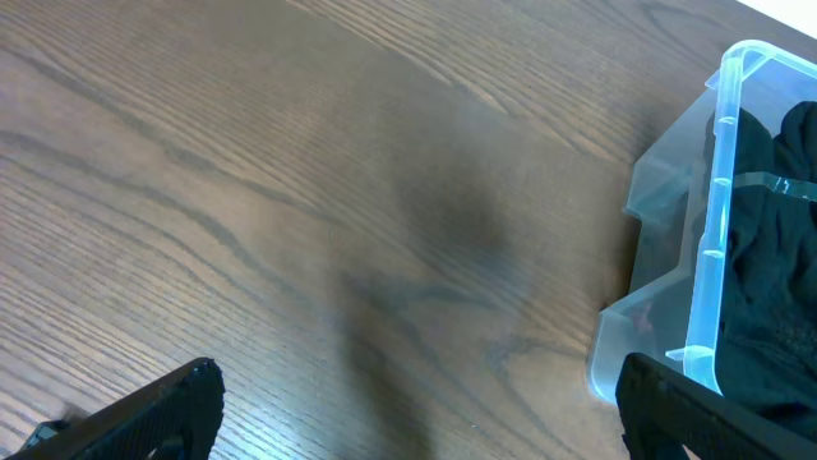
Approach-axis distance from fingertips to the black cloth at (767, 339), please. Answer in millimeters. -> 107 millimeters
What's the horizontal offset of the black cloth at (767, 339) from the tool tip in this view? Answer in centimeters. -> right 19.7 centimeters
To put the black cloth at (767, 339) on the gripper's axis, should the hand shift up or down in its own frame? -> down
